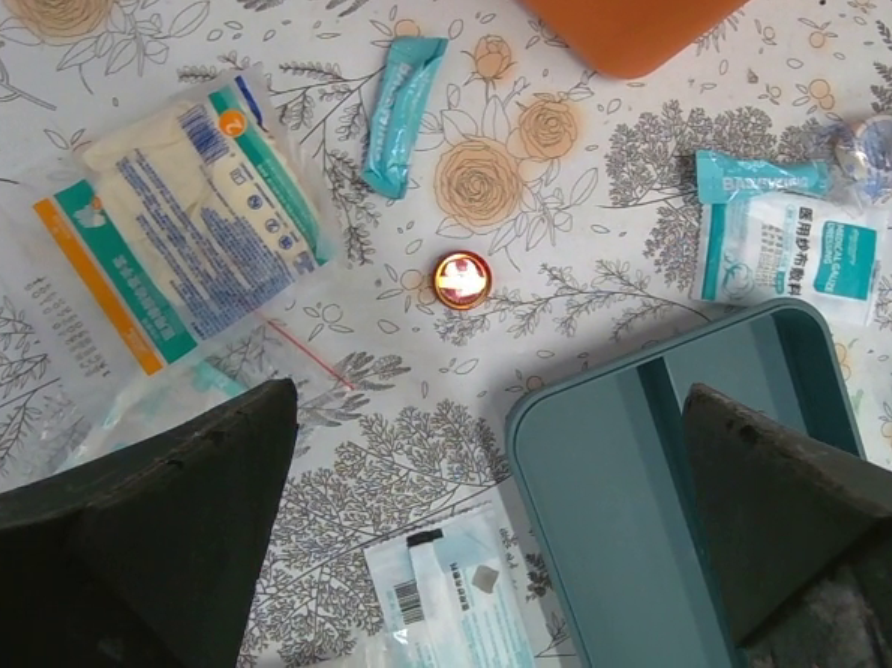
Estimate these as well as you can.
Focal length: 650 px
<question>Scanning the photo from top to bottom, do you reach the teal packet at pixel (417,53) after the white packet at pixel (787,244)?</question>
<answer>no</answer>
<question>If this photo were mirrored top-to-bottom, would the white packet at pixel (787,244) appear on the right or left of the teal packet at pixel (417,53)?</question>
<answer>right</answer>
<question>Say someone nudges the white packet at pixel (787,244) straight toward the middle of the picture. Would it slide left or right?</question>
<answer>left</answer>
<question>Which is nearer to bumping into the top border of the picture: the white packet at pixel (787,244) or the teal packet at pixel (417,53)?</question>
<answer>the teal packet</answer>
